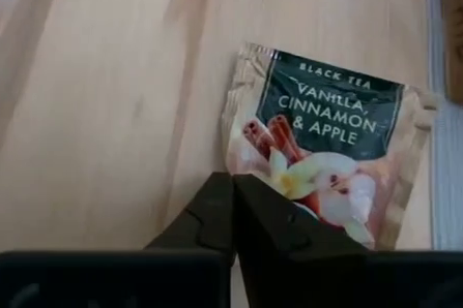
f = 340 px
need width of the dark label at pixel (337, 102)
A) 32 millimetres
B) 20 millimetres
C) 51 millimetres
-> A
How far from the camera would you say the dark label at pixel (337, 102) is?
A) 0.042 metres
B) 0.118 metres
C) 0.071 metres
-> B
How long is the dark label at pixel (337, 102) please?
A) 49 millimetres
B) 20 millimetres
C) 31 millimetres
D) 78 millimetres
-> A
